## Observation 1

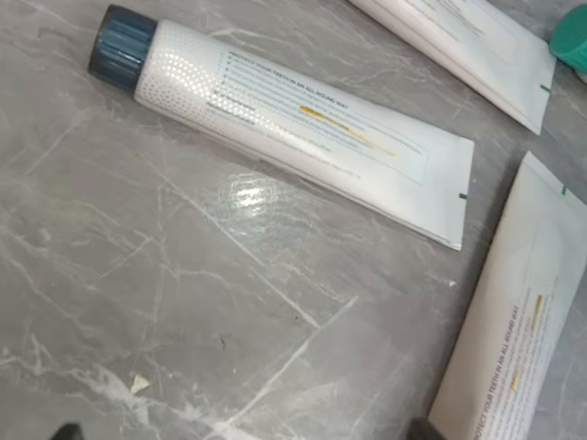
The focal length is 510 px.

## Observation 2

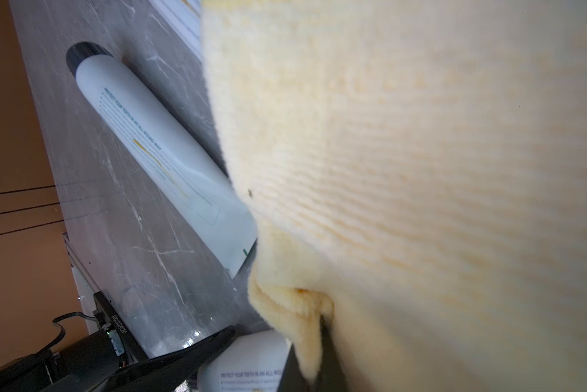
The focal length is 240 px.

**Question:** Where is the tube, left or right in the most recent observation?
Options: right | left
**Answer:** left

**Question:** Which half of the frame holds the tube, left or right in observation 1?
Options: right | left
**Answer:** right

